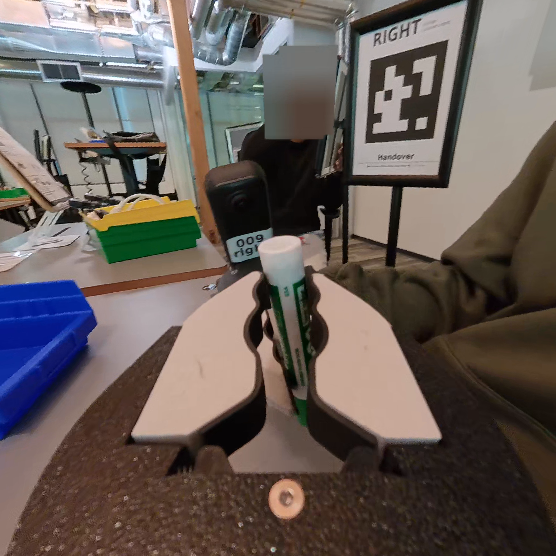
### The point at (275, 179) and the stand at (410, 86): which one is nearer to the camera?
the stand at (410, 86)

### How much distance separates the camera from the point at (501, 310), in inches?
about 11.6 inches

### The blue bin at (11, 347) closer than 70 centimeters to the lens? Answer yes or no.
yes

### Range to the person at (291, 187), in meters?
about 1.385 meters

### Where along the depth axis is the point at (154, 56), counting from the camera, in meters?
about 5.227 meters

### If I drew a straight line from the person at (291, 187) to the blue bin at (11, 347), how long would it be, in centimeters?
about 116.7 centimeters

